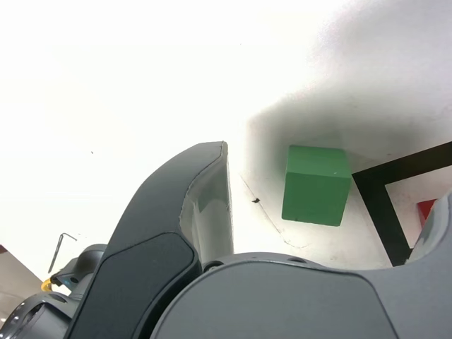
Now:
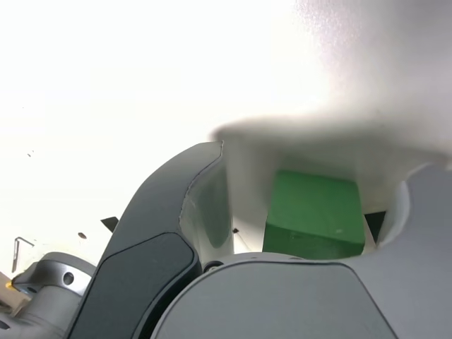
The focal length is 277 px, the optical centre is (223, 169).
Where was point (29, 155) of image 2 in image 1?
[92, 152]
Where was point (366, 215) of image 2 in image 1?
[353, 174]
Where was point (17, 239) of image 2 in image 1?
[62, 235]
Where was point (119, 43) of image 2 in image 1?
[181, 62]
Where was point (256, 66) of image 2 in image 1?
[273, 73]
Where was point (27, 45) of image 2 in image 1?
[112, 66]
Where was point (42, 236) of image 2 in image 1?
[86, 229]
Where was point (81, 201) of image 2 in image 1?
[130, 189]
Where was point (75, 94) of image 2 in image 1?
[142, 99]
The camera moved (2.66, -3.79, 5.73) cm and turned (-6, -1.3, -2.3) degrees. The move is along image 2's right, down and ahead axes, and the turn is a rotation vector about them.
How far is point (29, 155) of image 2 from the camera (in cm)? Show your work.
Same point in image 1: (92, 152)
Lens distortion: small
Corrected for the turn = (92, 152) rotated by (6, 1.3, 2.3) degrees = (99, 118)
Shift in x = 99 - 29 = 70 px
Pixels from centre = 99 - 223 = -124 px
Depth = (focal length * move right - pixels from centre * move ahead) / shift = (277 * 2.66 - (-124) * 5.73) / 70 = (736.82 - (-710.52)) / 70 = 1447.34 / 70 = 20.7 cm
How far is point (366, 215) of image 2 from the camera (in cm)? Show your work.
Same point in image 1: (353, 174)
Lens distortion: small
Corrected for the turn = (353, 174) rotated by (6, 1.3, 2.3) degrees = (361, 150)
Shift in y = 150 - 215 = -65 px
Pixels from centre = 150 - 169 = -19 px
Depth = (focal length * move down - pixels from centre * move ahead) / shift = (277 * (-3.79) - (-19) * 5.73) / (-65) = (-1049.83 - (-108.87)) / (-65) = -940.96 / (-65) = 14.5 cm
